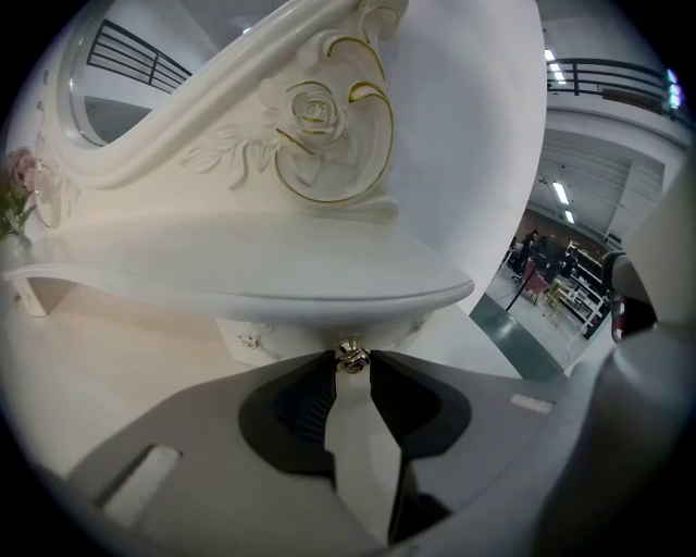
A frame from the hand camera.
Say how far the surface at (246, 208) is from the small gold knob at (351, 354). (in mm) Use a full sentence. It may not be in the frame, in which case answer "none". The real-world distance between the surface at (246, 208) and the small gold knob at (351, 354) is approximately 165mm.
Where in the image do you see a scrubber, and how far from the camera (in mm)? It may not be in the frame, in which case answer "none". none
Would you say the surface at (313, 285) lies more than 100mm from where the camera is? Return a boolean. False
